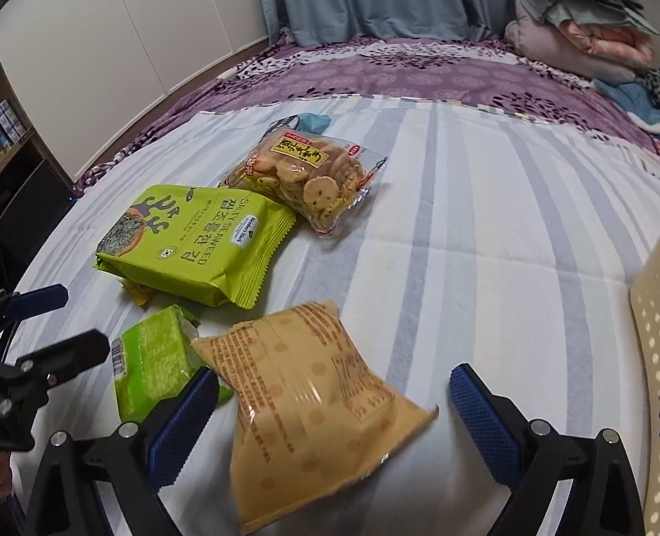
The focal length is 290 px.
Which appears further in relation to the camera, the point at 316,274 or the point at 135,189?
the point at 135,189

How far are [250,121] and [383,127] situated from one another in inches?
14.48

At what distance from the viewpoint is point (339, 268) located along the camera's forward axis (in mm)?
174

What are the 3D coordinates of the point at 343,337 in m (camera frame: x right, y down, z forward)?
(0.006, 0.028, 0.116)

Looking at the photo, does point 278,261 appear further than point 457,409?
Yes

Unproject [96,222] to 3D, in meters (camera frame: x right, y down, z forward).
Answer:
(-0.347, -0.074, 0.323)

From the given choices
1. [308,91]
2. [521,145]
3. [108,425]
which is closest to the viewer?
[108,425]

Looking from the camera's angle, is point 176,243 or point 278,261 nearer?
point 176,243

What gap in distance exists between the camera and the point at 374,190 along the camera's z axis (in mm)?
217

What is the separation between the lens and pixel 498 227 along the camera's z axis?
17.1 centimetres

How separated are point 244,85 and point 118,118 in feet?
1.478

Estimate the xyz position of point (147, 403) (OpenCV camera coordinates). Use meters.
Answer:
(-0.094, 0.068, 0.114)

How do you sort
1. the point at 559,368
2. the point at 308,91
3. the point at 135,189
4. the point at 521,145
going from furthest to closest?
the point at 308,91 → the point at 135,189 → the point at 521,145 → the point at 559,368

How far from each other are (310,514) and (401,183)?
22.3 cm

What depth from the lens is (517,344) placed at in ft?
0.392

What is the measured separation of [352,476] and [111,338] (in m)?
0.205

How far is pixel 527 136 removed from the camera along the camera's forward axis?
26.8cm

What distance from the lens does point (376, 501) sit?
0.292 ft

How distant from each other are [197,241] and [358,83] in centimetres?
66.2

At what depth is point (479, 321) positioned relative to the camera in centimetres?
13.3

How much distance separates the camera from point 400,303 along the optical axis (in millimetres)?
151

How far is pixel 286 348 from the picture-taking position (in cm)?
10.8

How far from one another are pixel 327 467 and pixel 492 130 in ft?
1.182
